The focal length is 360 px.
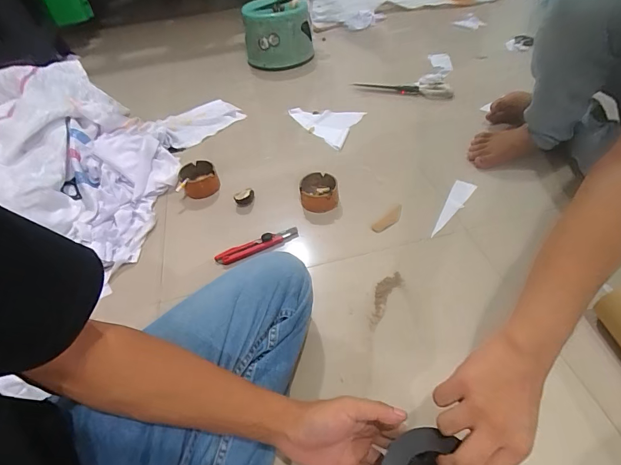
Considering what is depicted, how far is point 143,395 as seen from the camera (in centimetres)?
36.4

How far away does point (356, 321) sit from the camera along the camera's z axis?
0.597 metres

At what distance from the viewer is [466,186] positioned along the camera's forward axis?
814mm

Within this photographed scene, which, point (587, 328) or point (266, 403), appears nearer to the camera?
point (266, 403)

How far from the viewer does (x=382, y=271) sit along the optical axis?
0.663 meters

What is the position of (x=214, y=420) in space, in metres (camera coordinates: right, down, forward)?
(-0.099, 0.194, 0.377)

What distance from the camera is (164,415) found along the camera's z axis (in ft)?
1.227

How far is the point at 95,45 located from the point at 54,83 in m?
0.951

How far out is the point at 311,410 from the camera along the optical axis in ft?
1.268

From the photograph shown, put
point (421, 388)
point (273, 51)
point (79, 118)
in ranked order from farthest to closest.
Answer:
point (273, 51)
point (79, 118)
point (421, 388)

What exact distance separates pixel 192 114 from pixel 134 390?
0.997 meters

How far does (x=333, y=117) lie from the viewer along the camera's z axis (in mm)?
1077

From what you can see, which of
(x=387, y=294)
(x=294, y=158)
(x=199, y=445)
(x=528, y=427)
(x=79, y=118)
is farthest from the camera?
(x=294, y=158)

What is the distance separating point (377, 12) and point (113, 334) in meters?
1.778

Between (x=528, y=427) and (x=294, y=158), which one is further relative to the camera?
(x=294, y=158)

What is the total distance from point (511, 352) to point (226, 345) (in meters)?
0.325

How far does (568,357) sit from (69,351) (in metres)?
0.612

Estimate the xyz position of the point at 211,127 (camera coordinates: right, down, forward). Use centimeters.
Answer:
(-29.0, -31.1, 107.6)

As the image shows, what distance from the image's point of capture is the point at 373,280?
65.1cm

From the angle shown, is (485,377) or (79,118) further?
(79,118)

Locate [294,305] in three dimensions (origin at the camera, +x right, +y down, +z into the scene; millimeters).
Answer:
(-22, 102, 501)

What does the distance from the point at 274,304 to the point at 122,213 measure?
495 millimetres

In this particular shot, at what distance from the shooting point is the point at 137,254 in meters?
0.750
